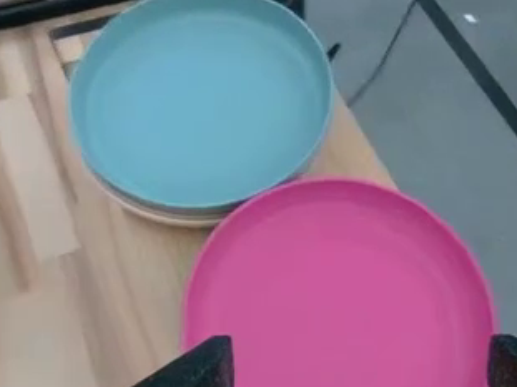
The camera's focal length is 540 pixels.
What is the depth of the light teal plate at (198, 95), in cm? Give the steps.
Actual size ≈ 19.3 cm
Edges: (85, 165), (313, 32)
Apparent size = √((313 − 85)² + (165 − 32)²) = 264 px
Depth = focal length × actual size / apparent size = 540 × 19.3 / 264 = 39.5 cm
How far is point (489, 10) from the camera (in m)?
2.075
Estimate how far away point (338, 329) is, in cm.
35.6
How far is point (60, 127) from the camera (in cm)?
58.0
